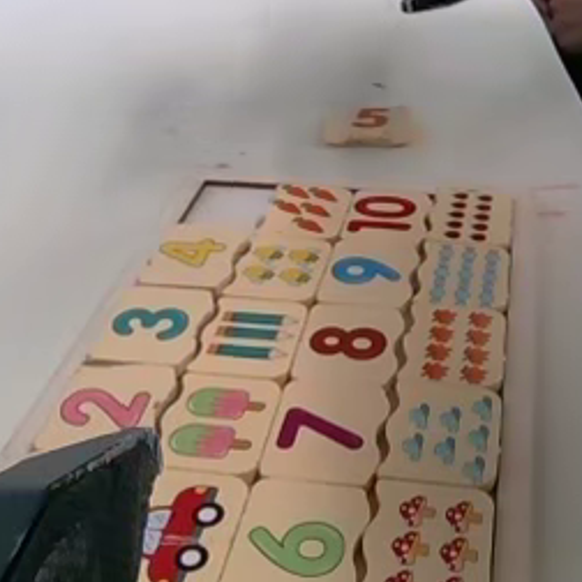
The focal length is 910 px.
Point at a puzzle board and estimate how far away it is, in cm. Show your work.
Location: (331, 372)
Endpoints: (20, 426), (530, 441)
Size in pixels = √((530 − 20)² + (441 − 426)²) = 510 px
Actual size ≈ 13.0 cm
Distance from the camera = focal length × actual size ÷ size in pixels = 910 × 13.0 ÷ 510 = 23.2 cm
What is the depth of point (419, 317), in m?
0.27
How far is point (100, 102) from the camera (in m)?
0.41
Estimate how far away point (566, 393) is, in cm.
25.0
